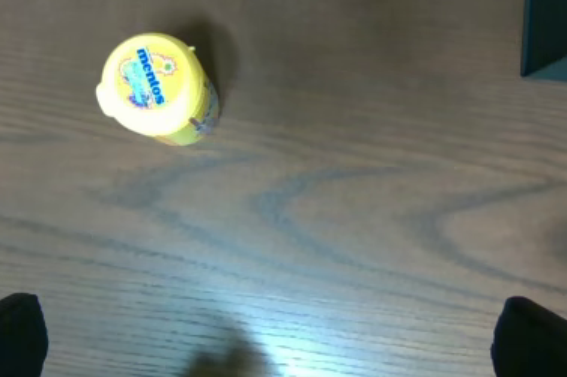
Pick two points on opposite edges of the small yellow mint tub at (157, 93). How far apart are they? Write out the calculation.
True size ≈ 5.4 cm
Opposite edges: (145, 134), (180, 41)
Size in pixels = sqrt((180 - 145)^2 + (134 - 41)^2) = 99 px
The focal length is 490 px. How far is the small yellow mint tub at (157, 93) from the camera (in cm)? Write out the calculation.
Depth = focal length * true size / size in pixels = 490 * 5.4 / 99 = 26.7 cm
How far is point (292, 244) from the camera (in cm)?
34.2
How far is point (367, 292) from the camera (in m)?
0.34
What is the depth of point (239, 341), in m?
0.34
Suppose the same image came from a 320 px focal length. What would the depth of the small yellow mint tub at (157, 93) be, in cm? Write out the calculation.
Depth = focal length * true size / size in pixels = 320 * 5.4 / 99 = 17.5 cm
